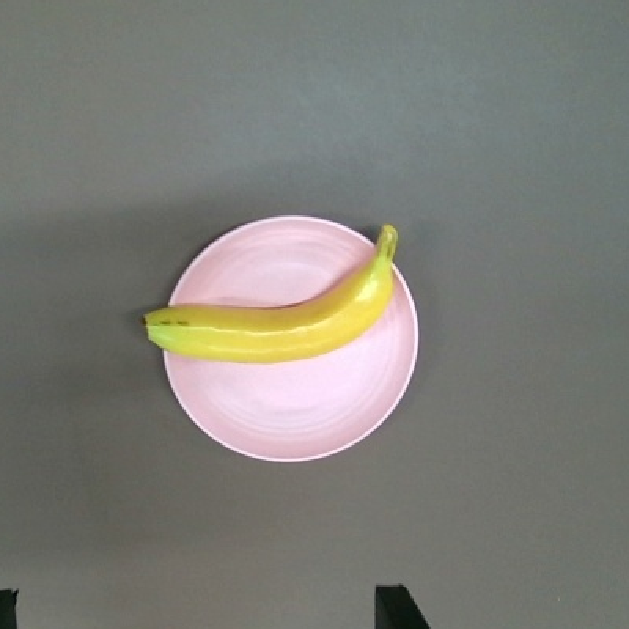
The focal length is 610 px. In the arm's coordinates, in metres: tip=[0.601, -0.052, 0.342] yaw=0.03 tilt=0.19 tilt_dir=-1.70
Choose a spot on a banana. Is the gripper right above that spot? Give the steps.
Banana: pixel (318, 326)
Going straight down, the gripper lands at: (229, 335)
Error right in the image ≈ 0.065 m
Error up in the image ≈ 0.005 m
Image right, in the arm's axes = (cos(yaw), sin(yaw)) = (cos(0.03), sin(0.03)) = (1.000, 0.030)
Image up, in the arm's axes = (-sin(yaw), cos(yaw)) = (-0.030, 1.000)
Move = error right × image right + error up × image up = 0.065 × (1.000, 0.030) + 0.005 × (-0.030, 1.000) = (0.065, 0.007) m
Target = tip + move = (0.601, -0.052) + (0.065, 0.007) = (0.666, -0.045) m
Distance to move = √(0.065² + 0.007²) = 0.065 m
Lined up (within 0.02 m)? 0.065 ≥ 0.02, so no
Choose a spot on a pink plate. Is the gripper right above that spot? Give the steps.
Pink plate: pixel (307, 409)
Going straight down, the gripper lands at: (229, 335)
Error right in the image ≈ 0.062 m
Error up in the image ≈ -0.072 m
Image right, in the arm's axes = (cos(yaw), sin(yaw)) = (cos(0.03), sin(0.03)) = (1.000, 0.030)
Image up, in the arm's axes = (-sin(yaw), cos(yaw)) = (-0.030, 1.000)
Move = error right × image right + error up × image up = 0.062 × (1.000, 0.030) + (-0.072) × (-0.030, 1.000) = (0.064, -0.070) m
Target = tip + move = (0.601, -0.052) + (0.064, -0.070) = (0.665, -0.122) m
Distance to move = √(0.064² + (-0.070)²) = 0.095 m
Lined up (within 0.02 m)? 0.095 ≥ 0.02, so no
